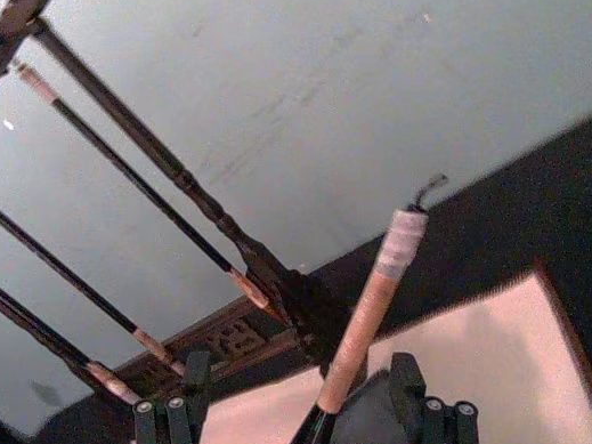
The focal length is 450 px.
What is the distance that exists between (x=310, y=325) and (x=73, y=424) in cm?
61.0

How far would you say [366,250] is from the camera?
19.20 inches

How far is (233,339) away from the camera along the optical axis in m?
0.37

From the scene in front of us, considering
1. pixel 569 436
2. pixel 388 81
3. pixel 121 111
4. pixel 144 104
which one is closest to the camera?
pixel 569 436

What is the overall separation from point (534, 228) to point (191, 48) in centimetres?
33.2

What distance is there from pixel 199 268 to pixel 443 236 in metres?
0.31

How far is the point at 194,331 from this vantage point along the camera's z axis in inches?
14.53

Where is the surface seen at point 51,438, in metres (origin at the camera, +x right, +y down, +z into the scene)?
(-0.422, 0.376, 0.754)

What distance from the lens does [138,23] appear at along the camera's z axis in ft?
1.35

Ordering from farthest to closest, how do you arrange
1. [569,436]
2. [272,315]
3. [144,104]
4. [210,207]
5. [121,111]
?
[144,104], [272,315], [210,207], [121,111], [569,436]

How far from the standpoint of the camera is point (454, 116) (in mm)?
413

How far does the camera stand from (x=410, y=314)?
36.5 centimetres

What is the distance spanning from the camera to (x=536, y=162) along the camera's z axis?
0.39m

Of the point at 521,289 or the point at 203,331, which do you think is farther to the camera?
the point at 203,331

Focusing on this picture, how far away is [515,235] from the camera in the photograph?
34.9cm

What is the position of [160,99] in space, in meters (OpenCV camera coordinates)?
(-0.138, -0.124, 0.450)

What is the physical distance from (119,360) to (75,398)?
191 millimetres

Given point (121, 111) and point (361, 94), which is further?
point (361, 94)

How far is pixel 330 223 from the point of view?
0.50 metres

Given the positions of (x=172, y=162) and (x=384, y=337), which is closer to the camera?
(x=172, y=162)

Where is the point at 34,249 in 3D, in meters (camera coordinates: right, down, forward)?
(-0.200, 0.021, 0.335)

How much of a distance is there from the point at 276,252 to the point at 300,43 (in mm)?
239

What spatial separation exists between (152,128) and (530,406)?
41.0 centimetres
